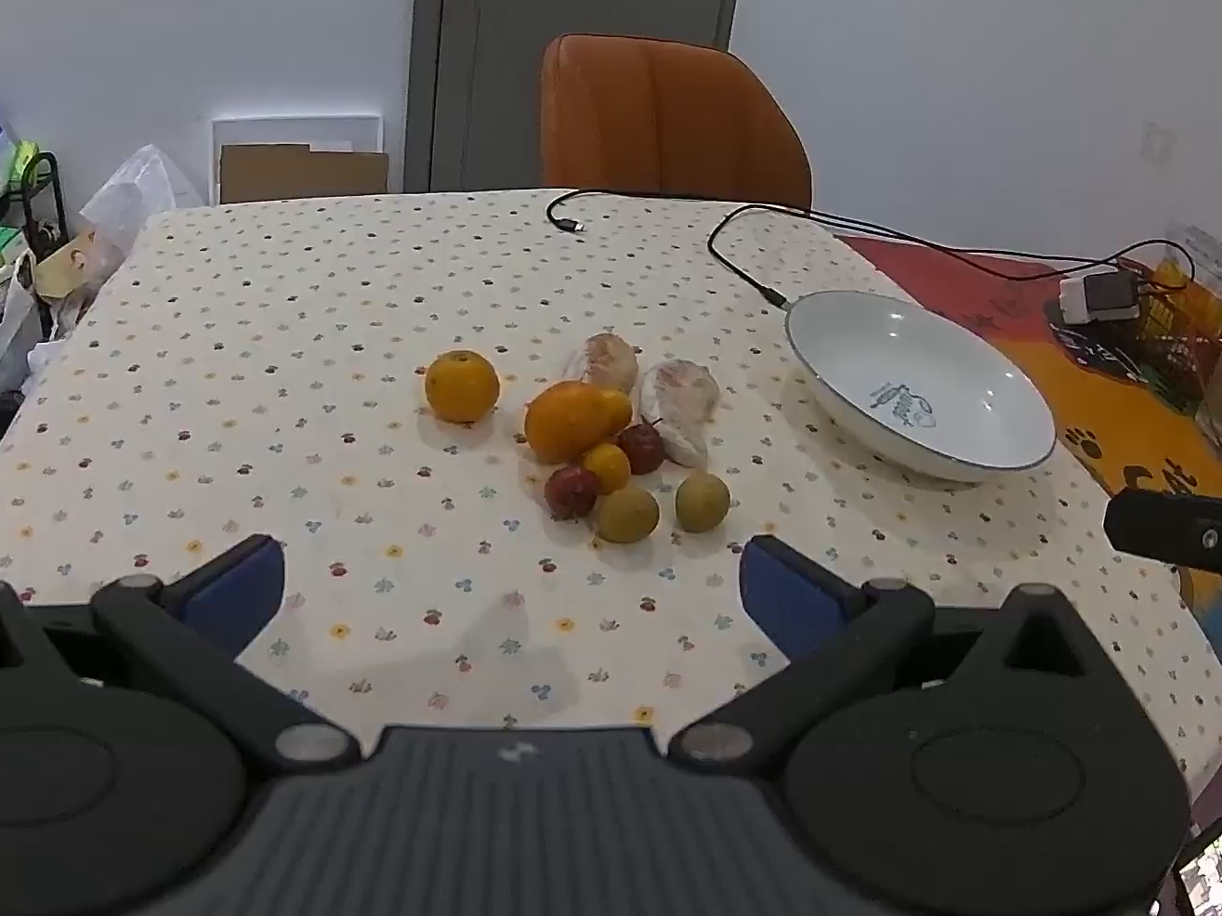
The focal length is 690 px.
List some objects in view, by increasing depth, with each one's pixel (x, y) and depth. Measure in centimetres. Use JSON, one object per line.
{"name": "green round fruit", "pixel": [629, 514], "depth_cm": 30.2}
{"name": "green round fruit", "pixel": [702, 500], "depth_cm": 31.2}
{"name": "orange fruit", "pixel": [609, 463], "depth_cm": 32.6}
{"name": "orange fruit", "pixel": [566, 419], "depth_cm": 33.2}
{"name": "orange fruit", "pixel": [462, 386], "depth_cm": 35.7}
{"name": "orange fruit", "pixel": [618, 404], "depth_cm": 36.4}
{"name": "white oval plate", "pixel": [923, 391], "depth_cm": 43.8}
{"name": "brown leather chair", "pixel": [618, 113], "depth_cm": 80.3}
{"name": "white plastic bag", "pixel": [147, 184], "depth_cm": 146.2}

